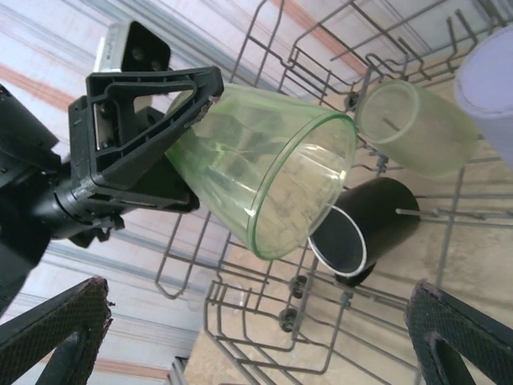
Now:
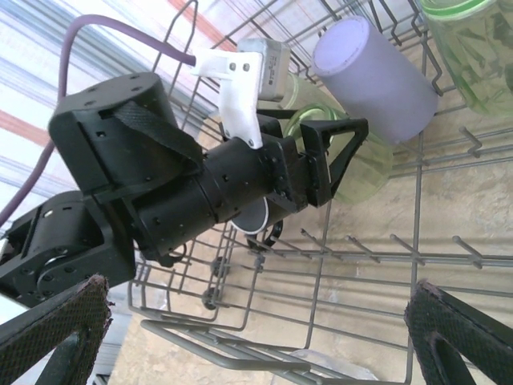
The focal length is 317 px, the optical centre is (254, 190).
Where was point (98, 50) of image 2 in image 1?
[179, 39]
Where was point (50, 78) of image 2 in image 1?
hidden
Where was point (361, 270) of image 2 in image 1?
hidden
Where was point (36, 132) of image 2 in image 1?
hidden
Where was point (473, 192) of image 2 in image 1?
out of view
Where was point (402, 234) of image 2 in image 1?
out of view
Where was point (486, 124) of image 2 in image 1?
out of view
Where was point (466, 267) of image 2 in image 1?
out of view
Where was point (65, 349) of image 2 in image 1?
on the gripper
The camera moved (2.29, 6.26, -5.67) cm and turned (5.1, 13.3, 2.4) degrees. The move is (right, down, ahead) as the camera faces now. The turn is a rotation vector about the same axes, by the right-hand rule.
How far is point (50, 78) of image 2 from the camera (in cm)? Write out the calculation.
In image 1: hidden, so can't triangulate
Depth ≈ 72.2 cm
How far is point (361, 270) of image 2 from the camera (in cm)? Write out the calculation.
In image 1: hidden, so can't triangulate
Depth ≈ 36.9 cm
